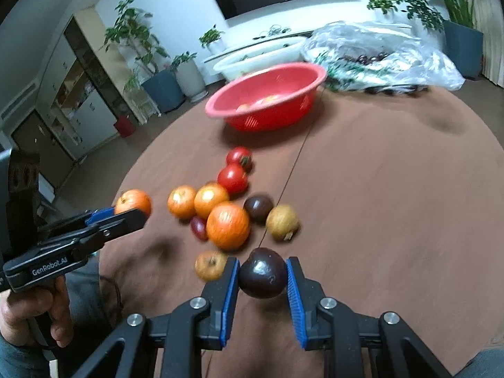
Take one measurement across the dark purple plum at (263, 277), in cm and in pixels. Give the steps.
True size ≈ 2.8 cm
Edges: (250, 296), (279, 255)
Size in the image = √((279 − 250)² + (296 − 255)²) = 50 px
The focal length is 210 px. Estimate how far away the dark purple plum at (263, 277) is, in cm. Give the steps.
Distance = focal length × true size / size in the image = 210 × 2.8 / 50 = 11.8 cm
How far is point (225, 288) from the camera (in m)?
0.090
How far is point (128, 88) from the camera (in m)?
2.080
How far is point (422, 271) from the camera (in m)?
0.123
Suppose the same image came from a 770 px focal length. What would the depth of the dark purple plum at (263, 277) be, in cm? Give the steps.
Distance = focal length × true size / size in the image = 770 × 2.8 / 50 = 43.1 cm
